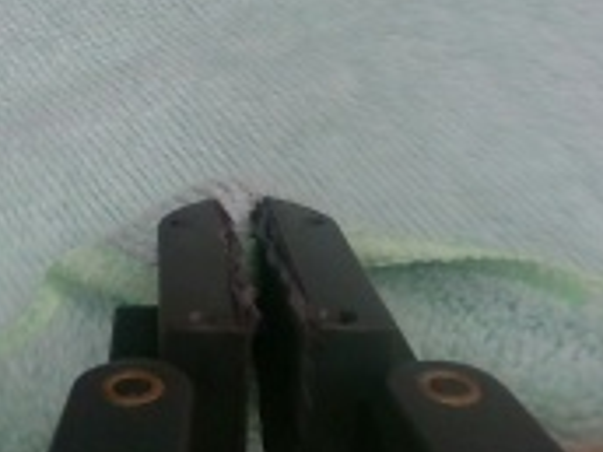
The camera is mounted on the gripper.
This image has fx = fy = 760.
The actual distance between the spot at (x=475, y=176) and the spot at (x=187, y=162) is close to 0.059 meters.
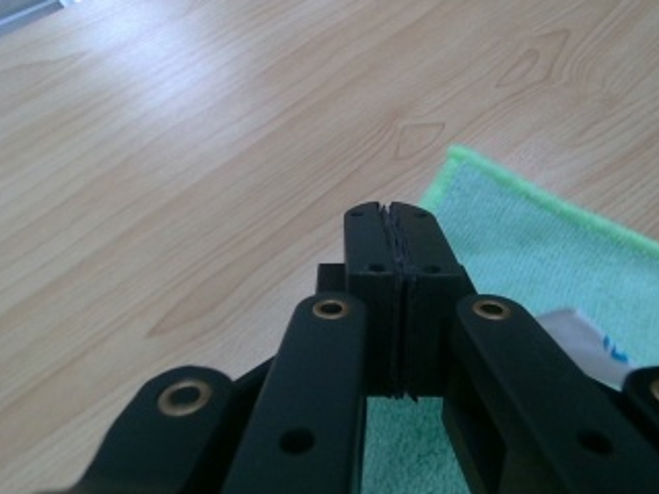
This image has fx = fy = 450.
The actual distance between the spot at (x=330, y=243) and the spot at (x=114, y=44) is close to 0.179 meters.
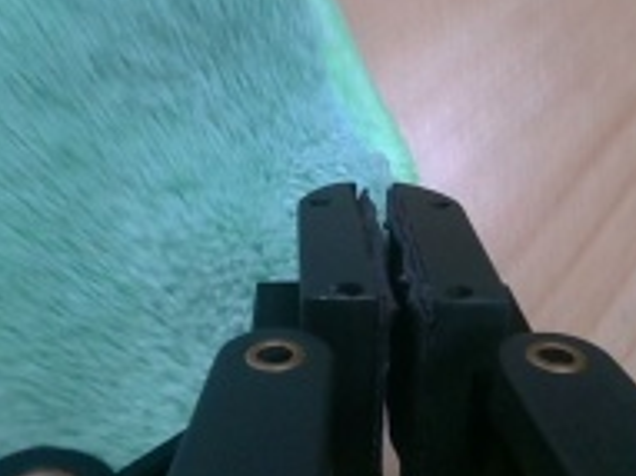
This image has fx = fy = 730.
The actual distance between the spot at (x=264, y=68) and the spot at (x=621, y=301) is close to 0.093 meters.
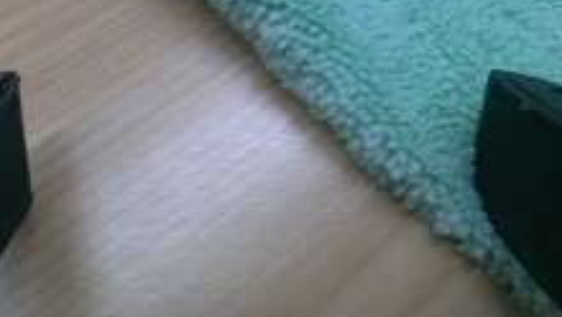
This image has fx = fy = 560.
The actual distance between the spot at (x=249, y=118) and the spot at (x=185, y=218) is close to 0.024 meters.
